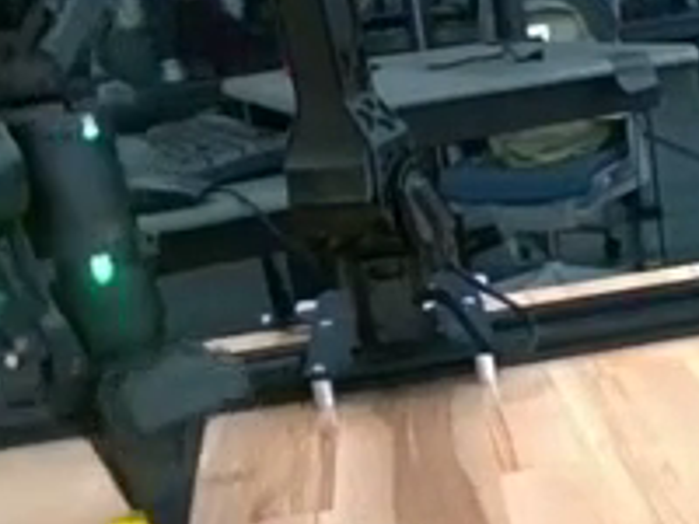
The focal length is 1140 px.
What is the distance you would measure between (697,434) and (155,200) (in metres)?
0.737

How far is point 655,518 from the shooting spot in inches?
19.86

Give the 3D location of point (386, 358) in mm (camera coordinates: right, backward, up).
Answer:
(28, -762, -65)

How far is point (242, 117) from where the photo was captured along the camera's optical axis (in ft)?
4.613

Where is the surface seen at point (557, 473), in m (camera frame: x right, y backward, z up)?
(0.109, -0.574, -0.110)

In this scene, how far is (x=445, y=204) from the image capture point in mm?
758

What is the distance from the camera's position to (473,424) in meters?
0.662

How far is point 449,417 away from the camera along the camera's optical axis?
0.683 meters

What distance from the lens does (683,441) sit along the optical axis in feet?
1.908

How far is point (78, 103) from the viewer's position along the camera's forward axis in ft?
1.695

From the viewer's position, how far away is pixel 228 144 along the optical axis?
1329mm

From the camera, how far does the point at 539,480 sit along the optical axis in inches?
22.37

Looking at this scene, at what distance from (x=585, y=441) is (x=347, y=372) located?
0.197m

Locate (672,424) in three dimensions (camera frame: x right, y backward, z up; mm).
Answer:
(181, -605, -90)
